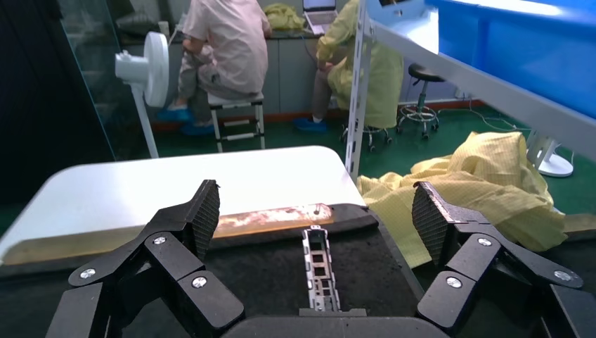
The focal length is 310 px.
Of the surface at (48, 267) and the surface at (501, 173), the camera is closer to the surface at (48, 267).
The depth of the surface at (82, 22) is 155.1 cm.
The surface at (461, 35) lies at roughly 28.0 cm from the camera.
From the camera's viewpoint, the closer of the surface at (420, 243) and the surface at (86, 15) is the surface at (420, 243).
In camera coordinates, the surface at (462, 48) has a depth of 28.4 cm.
The distance of the surface at (82, 22) from the surface at (501, 173) is about 194.1 cm.
